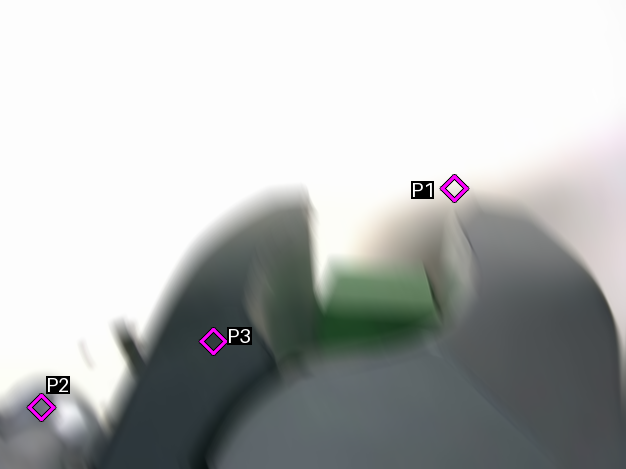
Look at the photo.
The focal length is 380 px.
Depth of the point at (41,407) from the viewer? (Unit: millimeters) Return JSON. {"value_mm": 369}
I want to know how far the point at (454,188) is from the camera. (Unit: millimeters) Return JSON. {"value_mm": 275}
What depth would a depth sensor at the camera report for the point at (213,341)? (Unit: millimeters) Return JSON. {"value_mm": 71}
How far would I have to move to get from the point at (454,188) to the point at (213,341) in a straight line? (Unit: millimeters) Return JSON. {"value_mm": 243}
